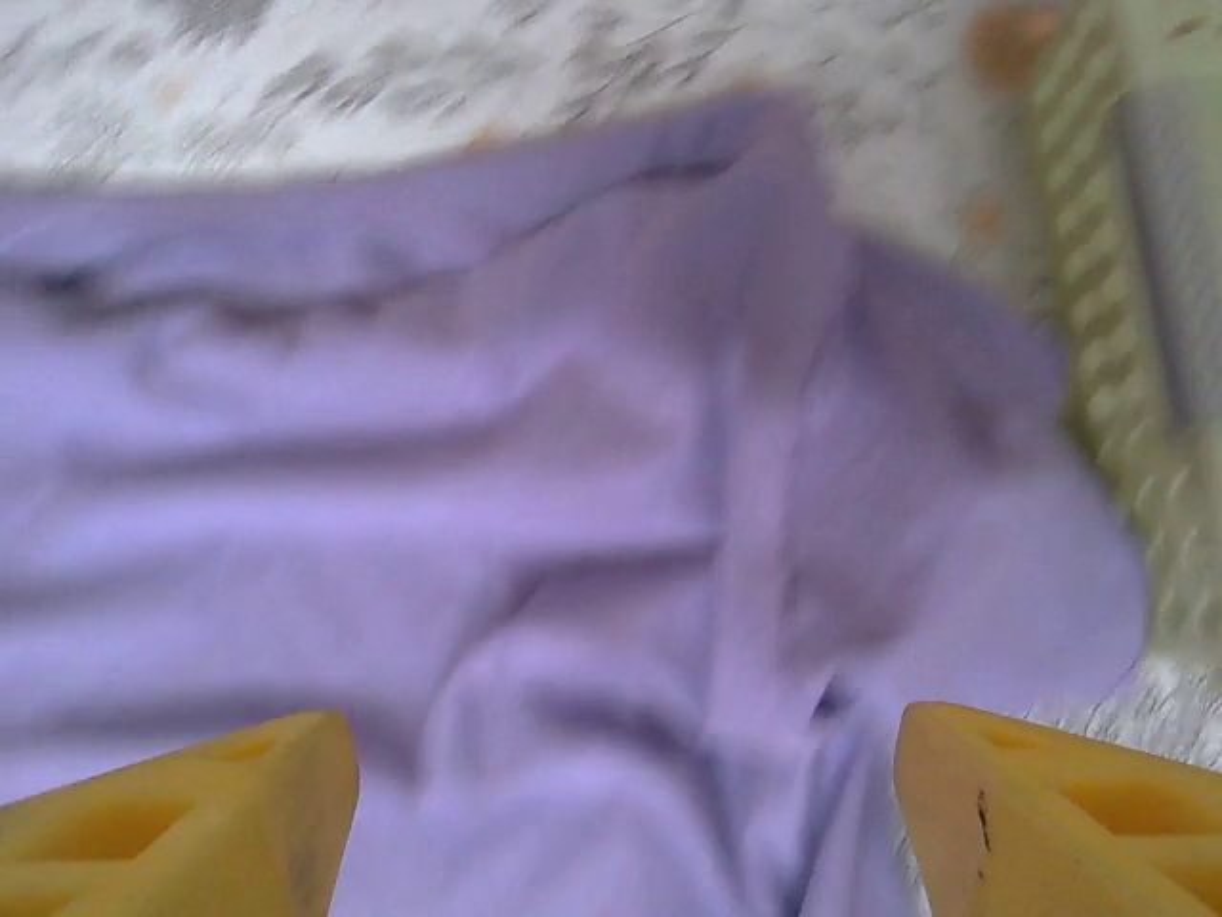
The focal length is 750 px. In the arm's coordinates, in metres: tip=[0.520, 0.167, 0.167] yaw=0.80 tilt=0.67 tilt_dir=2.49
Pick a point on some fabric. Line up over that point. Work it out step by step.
Fabric: at (587, 469)
Going straight down, the gripper lands at: (667, 676)
Error right in the picture ≈ -0.024 m
Error up in the picture ≈ 0.067 m
Picture right, in the arm's axes = (cos(yaw), sin(yaw)) = (cos(0.80), sin(0.80)) = (0.697, 0.717)
Picture up, in the arm's axes = (-sin(yaw), cos(yaw)) = (-0.717, 0.697)
Move = error right * picture right + error up * picture up = -0.024 * (0.697, 0.717) + 0.067 * (-0.717, 0.697) = (-0.065, 0.029) m
Goal = tip + move = (0.520, 0.167) + (-0.065, 0.029) = (0.455, 0.196) m
Length of the move = sqrt((-0.065)^2 + 0.029^2) = 0.071 m
Lined up before moving (within 0.02 m)? 0.071 >= 0.02, so no
